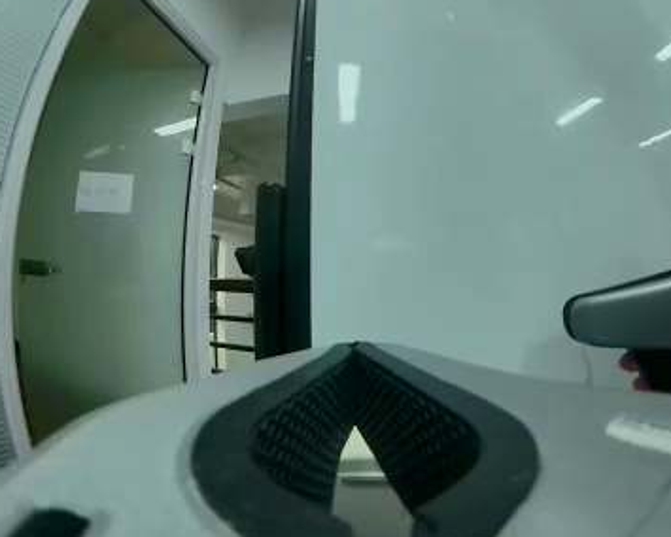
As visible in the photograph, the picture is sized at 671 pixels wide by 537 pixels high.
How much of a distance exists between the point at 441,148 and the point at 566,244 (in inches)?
4.96

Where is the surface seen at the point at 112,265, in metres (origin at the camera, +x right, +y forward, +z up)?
(-0.996, 1.106, -0.026)

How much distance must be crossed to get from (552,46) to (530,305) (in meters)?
0.243

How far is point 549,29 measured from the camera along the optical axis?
176 millimetres

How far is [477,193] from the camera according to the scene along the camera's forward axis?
7.64 inches

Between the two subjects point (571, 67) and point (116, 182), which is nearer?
point (571, 67)

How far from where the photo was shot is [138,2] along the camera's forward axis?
32.65 inches

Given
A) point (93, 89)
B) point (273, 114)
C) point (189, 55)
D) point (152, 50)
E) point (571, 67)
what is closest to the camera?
point (571, 67)

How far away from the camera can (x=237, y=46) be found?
151.7 centimetres

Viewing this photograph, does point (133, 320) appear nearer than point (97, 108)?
No

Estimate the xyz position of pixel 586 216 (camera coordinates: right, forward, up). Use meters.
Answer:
(0.204, 0.184, 0.033)

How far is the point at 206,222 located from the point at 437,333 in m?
1.583

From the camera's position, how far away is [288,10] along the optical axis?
4.699 feet

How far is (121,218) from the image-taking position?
1128 mm

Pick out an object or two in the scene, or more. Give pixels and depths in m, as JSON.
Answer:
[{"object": "whiteboard", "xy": [488, 144], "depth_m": 0.191}]

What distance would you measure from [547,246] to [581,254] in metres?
0.034

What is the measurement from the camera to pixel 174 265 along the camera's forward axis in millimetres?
1471

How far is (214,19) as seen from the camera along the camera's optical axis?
1260 millimetres
